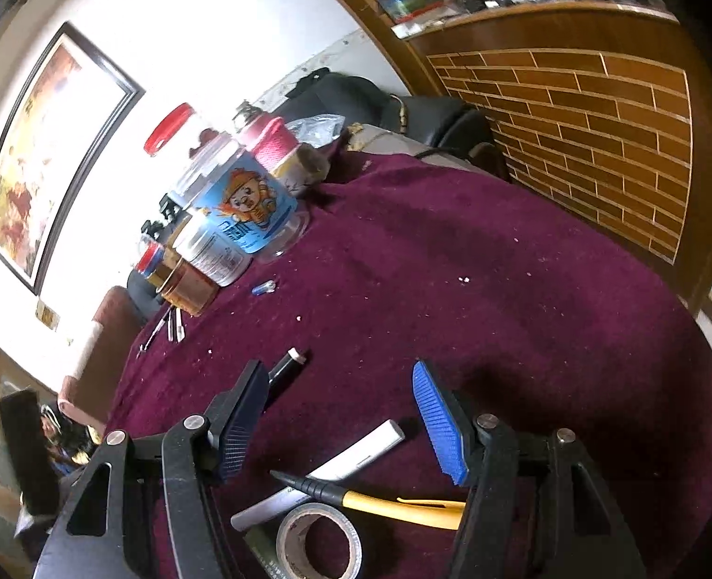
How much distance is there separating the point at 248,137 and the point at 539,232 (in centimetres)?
42.6

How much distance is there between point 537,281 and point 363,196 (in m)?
0.186

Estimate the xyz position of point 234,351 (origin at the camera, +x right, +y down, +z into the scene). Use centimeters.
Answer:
(-13.2, 6.8, 29.0)

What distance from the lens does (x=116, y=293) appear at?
1446 mm

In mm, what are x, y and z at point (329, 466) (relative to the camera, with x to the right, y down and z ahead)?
(-13, 97, 136)

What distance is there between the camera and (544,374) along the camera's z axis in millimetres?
113

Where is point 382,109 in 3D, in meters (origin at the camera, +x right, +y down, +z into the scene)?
(0.136, -0.842, 1.164)

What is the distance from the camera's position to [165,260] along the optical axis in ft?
1.197

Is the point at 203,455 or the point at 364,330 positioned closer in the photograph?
the point at 203,455

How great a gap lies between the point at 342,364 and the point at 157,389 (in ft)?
1.253

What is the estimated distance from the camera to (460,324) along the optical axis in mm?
161

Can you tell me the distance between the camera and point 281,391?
0.214m

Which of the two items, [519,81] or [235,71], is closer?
[519,81]

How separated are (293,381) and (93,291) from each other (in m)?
2.247

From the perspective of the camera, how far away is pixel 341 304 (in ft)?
0.766

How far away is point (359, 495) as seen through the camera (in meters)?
0.115

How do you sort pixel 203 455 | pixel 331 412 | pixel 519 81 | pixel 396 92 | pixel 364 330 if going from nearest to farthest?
pixel 203 455 → pixel 331 412 → pixel 364 330 → pixel 519 81 → pixel 396 92

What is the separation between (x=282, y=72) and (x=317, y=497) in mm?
1674

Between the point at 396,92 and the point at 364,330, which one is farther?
the point at 396,92

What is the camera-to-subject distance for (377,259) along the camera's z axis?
0.775ft

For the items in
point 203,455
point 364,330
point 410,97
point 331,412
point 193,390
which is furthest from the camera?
point 410,97

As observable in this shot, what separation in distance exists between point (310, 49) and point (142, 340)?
154.6 cm

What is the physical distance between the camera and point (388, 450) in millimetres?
139
